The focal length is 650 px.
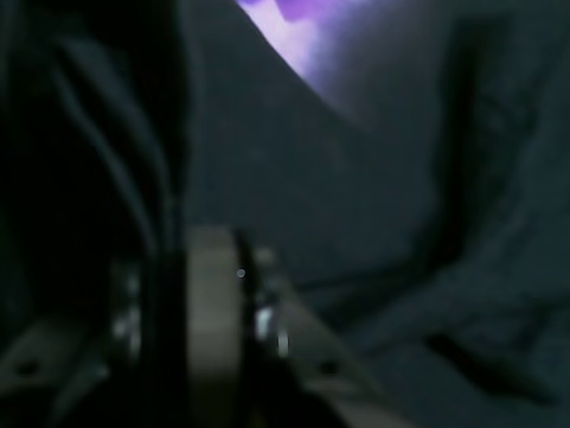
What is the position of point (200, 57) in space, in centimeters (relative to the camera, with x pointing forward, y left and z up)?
(15.7, 2.1, 3.7)

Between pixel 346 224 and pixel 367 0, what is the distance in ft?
0.207

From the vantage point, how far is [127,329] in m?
0.089

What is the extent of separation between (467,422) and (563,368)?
3.3cm

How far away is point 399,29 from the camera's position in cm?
18.7

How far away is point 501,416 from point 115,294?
134 millimetres

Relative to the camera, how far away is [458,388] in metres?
0.182

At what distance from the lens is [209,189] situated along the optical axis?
150 mm

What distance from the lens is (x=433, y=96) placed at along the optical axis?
0.187m

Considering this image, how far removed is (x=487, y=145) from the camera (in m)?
0.186

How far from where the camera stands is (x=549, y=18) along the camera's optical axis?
0.685ft

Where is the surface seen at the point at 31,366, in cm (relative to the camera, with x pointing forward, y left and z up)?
(8.1, 3.4, -2.0)

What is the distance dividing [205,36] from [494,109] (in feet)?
0.271

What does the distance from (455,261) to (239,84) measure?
0.235 ft

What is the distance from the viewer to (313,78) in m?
0.171

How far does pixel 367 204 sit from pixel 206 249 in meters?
0.074

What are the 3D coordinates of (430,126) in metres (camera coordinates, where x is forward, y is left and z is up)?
(0.184, -0.038, 0.023)

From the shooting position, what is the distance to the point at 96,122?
107 millimetres
